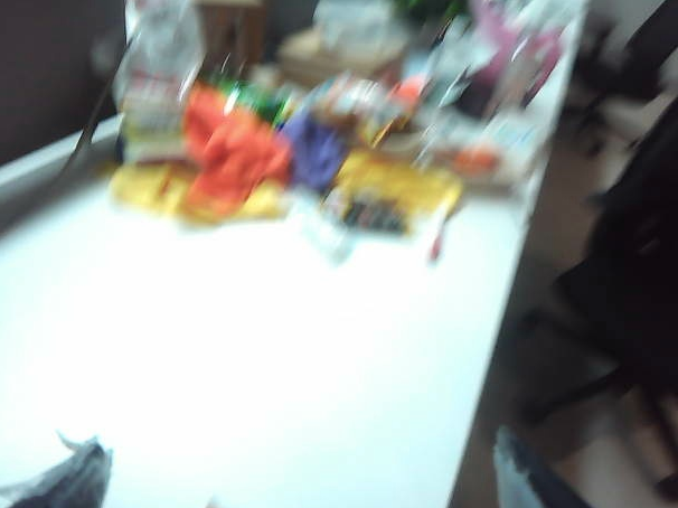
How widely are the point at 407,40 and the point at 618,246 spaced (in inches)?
27.45

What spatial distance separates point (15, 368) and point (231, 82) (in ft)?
1.74

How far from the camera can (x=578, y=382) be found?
1623 mm

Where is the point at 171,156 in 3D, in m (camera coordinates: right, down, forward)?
(-0.243, -0.142, 0.743)

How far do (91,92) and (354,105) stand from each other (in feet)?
1.32

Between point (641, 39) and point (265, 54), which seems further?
point (641, 39)

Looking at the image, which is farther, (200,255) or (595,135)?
(595,135)

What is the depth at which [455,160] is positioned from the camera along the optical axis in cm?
89.4

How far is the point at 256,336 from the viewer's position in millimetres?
591

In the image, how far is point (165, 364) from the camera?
54.1 cm

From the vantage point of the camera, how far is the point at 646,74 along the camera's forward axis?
2532 millimetres

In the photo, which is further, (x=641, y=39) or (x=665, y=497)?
(x=641, y=39)

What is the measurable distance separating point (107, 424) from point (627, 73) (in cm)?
293.0

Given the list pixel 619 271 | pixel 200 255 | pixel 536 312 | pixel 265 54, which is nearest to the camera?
pixel 200 255

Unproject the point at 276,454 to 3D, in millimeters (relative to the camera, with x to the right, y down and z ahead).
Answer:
(-59, 192, 488)

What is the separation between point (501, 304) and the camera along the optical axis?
708 millimetres

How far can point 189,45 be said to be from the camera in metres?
0.76

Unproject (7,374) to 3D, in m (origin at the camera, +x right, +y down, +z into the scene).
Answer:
(-0.322, 0.117, 0.502)

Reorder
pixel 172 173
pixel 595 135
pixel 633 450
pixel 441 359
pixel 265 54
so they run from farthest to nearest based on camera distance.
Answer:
1. pixel 595 135
2. pixel 633 450
3. pixel 265 54
4. pixel 172 173
5. pixel 441 359

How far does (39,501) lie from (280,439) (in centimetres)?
44.6

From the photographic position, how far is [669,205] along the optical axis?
1071 mm

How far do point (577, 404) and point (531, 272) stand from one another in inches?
21.90

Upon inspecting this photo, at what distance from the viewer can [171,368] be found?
539 mm
